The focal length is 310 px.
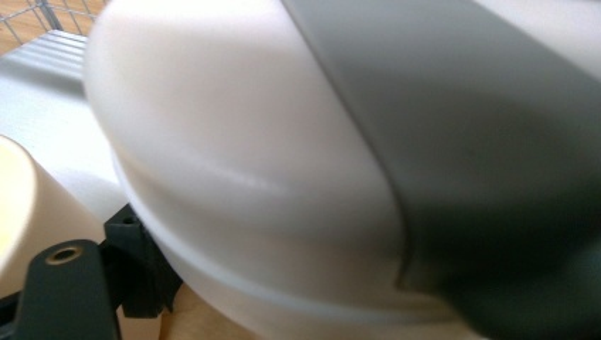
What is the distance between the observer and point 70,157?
0.600 ft

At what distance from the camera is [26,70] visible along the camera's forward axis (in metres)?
0.244

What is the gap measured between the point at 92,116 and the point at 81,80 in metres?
0.051

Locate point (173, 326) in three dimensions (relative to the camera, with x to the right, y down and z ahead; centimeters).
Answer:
(-4.9, 6.1, 11.9)

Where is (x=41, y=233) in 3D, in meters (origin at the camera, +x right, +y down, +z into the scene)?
(-0.055, 0.013, 0.065)

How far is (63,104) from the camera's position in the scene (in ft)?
0.707

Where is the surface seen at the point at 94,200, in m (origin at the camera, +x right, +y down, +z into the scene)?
(-0.110, 0.016, 0.164)

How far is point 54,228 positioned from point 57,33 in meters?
0.310

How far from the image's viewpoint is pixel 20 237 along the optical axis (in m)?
0.062

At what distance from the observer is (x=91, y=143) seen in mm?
190

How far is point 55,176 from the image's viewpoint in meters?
0.174

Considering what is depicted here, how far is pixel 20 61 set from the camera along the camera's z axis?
0.252 meters

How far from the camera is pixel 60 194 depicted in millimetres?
77

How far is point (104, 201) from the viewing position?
16.3 centimetres
